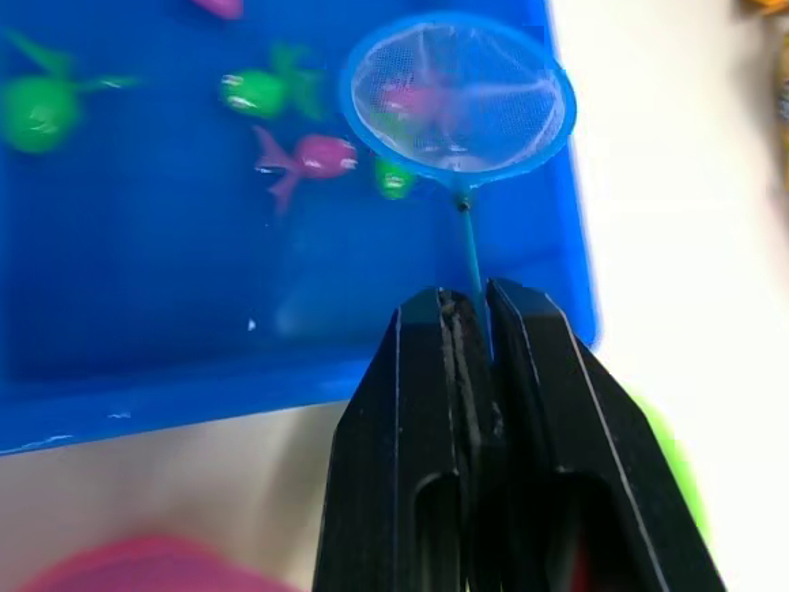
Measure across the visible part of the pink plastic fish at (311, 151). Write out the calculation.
True size ≈ 3.1 cm
Edges: (268, 171), (340, 139)
Size in pixels = sqrt((340 - 268)^2 + (171 - 139)^2) = 79 px
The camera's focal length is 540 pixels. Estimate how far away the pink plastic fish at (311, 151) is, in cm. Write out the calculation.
Distance from the camera = focal length * true size / size in pixels = 540 * 3.1 / 79 = 21.2 cm
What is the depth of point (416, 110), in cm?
16.9
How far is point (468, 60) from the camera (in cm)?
17.7
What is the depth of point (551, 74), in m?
0.18
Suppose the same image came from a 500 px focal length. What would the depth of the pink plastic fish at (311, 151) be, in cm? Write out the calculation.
Distance from the camera = focal length * true size / size in pixels = 500 * 3.1 / 79 = 19.6 cm
